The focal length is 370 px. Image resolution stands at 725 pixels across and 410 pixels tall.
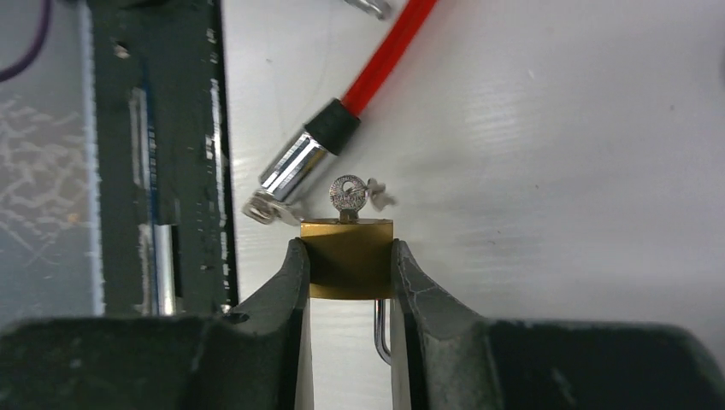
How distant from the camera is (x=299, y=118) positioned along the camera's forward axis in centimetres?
21.5

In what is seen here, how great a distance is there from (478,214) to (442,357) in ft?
0.40

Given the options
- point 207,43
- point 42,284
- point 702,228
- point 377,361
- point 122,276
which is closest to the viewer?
point 702,228

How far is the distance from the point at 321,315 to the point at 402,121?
115 mm

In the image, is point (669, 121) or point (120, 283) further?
point (120, 283)

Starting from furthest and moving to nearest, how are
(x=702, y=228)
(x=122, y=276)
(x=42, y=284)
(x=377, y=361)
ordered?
(x=42, y=284) → (x=122, y=276) → (x=377, y=361) → (x=702, y=228)

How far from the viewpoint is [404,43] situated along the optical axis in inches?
6.96

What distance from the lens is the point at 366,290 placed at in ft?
0.48

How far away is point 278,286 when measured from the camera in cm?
9.6

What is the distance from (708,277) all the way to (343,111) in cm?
16.9

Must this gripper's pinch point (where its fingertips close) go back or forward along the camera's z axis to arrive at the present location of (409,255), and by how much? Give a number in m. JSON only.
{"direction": "back", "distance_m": 0.024}

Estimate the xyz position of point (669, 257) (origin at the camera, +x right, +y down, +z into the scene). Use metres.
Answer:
(0.126, 0.021, 0.150)

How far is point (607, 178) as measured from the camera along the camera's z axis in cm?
15.8

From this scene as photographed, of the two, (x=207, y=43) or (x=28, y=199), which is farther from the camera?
(x=28, y=199)

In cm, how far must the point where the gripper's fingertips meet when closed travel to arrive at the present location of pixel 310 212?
6.8

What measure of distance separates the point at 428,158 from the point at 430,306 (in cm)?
11.4

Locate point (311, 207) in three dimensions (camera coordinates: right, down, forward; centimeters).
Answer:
(-2.8, 0.0, 21.1)

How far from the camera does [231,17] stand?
0.773 feet

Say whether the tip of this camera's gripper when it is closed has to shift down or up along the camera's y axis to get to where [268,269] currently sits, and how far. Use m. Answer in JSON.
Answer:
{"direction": "down", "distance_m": 0.021}

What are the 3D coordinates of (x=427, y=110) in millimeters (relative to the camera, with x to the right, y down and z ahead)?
(34, -49, 188)

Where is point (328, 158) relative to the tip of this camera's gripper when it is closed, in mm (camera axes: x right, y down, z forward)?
(-15, -42, 48)

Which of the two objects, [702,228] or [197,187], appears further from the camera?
[197,187]

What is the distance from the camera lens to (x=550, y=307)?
0.543ft

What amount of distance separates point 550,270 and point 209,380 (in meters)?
0.16

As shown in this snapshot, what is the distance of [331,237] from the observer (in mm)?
143

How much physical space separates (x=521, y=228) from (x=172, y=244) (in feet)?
0.71

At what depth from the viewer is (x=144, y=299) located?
255 millimetres
